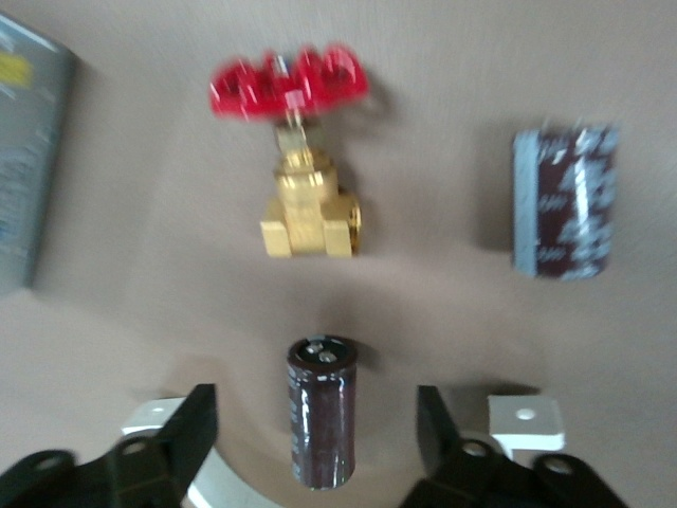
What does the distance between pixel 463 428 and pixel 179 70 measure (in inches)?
7.85

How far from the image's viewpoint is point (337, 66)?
127mm

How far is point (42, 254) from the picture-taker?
0.215 m

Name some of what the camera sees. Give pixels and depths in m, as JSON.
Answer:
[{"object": "red handle", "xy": [288, 89], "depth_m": 0.117}, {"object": "dark brown capacitor", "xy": [323, 414], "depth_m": 0.170}]

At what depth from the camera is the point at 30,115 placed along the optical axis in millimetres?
175

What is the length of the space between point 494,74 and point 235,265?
13.2 cm

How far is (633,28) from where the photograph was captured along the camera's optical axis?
13.1 cm

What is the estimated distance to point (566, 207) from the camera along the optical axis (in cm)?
12.5

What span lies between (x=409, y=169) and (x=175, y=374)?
6.34 inches

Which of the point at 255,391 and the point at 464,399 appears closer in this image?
the point at 464,399

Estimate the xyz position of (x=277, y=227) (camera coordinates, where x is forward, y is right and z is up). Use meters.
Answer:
(0.152, -0.024, 0.012)

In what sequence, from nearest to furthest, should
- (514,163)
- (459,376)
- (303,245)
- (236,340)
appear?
(514,163), (303,245), (459,376), (236,340)

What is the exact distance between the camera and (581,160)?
12.1 cm

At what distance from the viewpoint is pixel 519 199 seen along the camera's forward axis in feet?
0.440

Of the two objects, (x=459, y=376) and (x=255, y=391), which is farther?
(x=255, y=391)

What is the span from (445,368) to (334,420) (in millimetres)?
53

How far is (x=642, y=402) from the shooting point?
165 mm

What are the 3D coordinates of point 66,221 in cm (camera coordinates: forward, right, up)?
(20.5, -13.9, 1.8)
